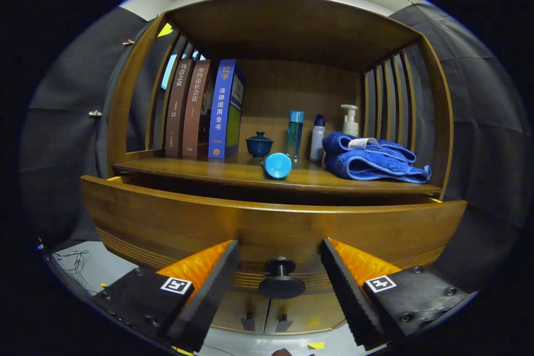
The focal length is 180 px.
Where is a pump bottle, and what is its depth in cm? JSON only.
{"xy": [351, 120], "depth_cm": 42.7}
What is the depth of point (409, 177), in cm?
23.7
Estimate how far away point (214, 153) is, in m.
0.361
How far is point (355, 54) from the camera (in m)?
0.361
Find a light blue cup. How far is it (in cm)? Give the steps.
Location: (277, 165)
Opposite edges: (264, 170), (291, 162)
Span in the image = √((291 − 264)² + (170 − 162)²) = 28 px
True span ≈ 3.2 cm
Depth = focal length × true span ÷ span in the image = 180 × 3.2 ÷ 28 = 20.6 cm
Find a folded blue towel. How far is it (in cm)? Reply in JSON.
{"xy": [371, 159], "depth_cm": 23.5}
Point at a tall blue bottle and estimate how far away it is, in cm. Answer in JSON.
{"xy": [295, 134], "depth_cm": 42.6}
